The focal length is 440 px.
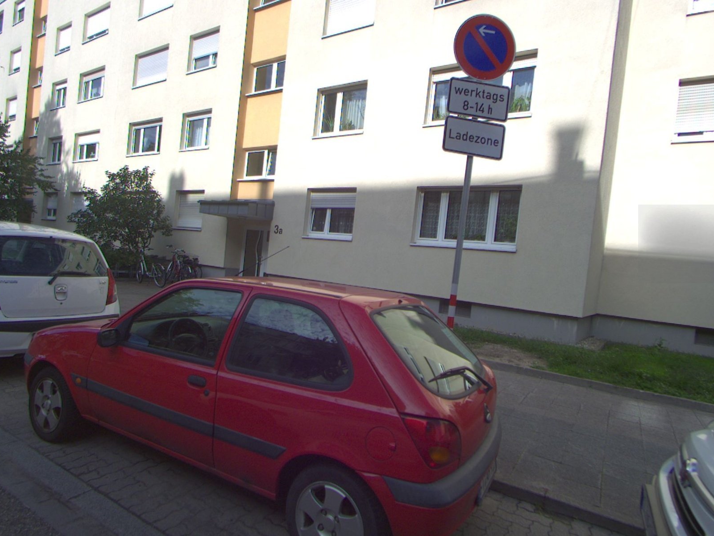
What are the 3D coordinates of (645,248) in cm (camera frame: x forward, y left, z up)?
(1032, -665, 42)

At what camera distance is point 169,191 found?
16.6 meters

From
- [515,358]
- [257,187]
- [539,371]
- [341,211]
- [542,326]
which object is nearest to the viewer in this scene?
[539,371]

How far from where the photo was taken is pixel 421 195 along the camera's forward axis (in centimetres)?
1097

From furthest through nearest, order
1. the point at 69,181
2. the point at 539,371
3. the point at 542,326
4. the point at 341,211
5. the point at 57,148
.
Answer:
the point at 57,148, the point at 69,181, the point at 341,211, the point at 542,326, the point at 539,371

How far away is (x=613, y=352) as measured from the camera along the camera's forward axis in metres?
8.42

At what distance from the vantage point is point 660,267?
10301 mm

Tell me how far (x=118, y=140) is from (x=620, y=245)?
19.1m

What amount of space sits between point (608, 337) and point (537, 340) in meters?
3.16

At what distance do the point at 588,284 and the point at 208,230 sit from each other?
11.8 m

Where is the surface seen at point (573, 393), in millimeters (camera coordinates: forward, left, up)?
(5896, -2882, -1611)

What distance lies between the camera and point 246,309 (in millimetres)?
2575

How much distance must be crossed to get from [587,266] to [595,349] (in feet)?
5.17

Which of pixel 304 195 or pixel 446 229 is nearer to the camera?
pixel 446 229

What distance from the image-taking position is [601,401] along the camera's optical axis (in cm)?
568

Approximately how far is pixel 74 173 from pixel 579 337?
22.6m

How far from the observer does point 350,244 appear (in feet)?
38.8

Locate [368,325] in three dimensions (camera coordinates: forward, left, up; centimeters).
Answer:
(228, -6, -29)

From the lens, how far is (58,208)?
21.9 meters

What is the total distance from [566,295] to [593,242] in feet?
3.67

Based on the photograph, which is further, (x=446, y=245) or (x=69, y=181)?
(x=69, y=181)

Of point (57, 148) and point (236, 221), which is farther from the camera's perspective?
point (57, 148)

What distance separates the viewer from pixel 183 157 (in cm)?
1621
